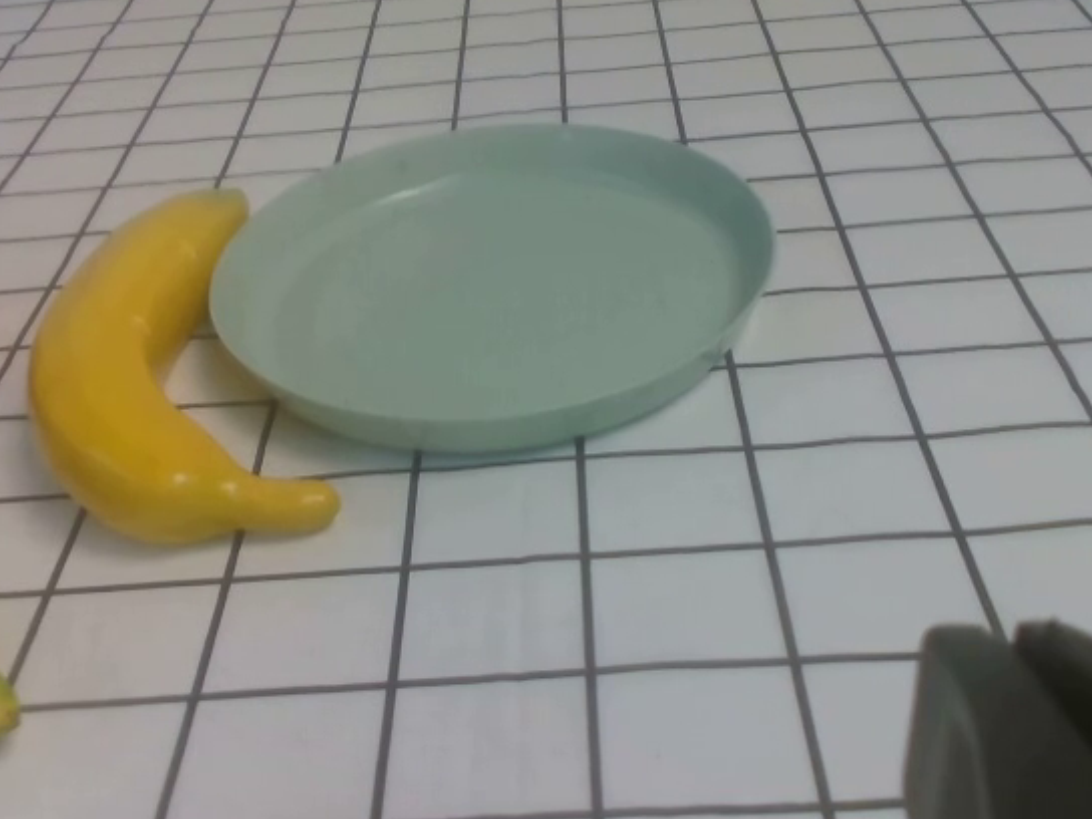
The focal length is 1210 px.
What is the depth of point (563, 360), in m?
0.39
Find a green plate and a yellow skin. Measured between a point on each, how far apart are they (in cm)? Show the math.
Green plate: at (498, 288), depth ≈ 43.0 cm
Yellow skin: at (141, 466), depth ≈ 33.2 cm
Gap across the image ≈ 11.4 cm
Depth gap = 43.0 − 33.2 = 9.8 cm
Straight-line distance = √(gap across the image² + depth gap²) = √(11.4² + 9.8²) = 15.0 cm
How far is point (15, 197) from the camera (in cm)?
54.3
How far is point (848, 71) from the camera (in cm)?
56.7
